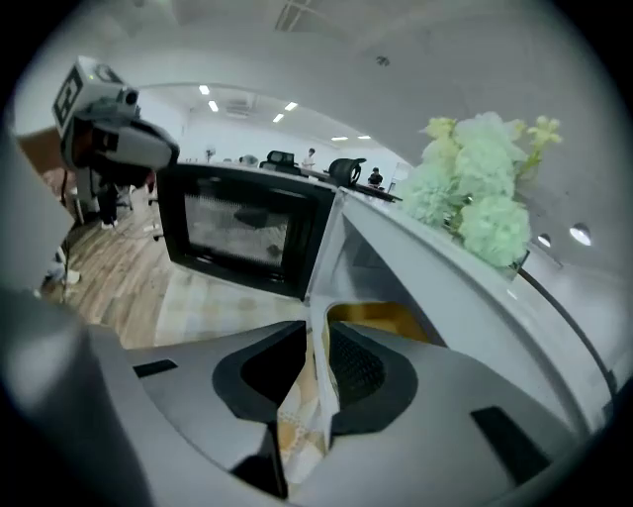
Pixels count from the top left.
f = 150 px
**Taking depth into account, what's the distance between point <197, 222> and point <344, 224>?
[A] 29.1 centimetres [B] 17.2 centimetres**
[A] 29.1 centimetres

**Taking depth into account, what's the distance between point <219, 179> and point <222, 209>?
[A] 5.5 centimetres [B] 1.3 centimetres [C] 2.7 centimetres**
[A] 5.5 centimetres

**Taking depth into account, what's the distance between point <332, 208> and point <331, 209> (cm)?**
0.2 centimetres

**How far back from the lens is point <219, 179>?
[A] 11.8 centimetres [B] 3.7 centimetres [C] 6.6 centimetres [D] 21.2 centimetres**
[D] 21.2 centimetres

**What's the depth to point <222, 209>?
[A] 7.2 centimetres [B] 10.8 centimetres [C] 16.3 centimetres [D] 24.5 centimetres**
[D] 24.5 centimetres

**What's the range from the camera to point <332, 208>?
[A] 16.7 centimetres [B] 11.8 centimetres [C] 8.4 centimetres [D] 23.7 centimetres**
[D] 23.7 centimetres

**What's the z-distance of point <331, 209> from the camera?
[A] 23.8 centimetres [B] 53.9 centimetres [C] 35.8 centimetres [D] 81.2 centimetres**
[A] 23.8 centimetres

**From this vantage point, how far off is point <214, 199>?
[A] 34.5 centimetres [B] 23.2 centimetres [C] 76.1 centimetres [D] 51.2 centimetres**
[B] 23.2 centimetres

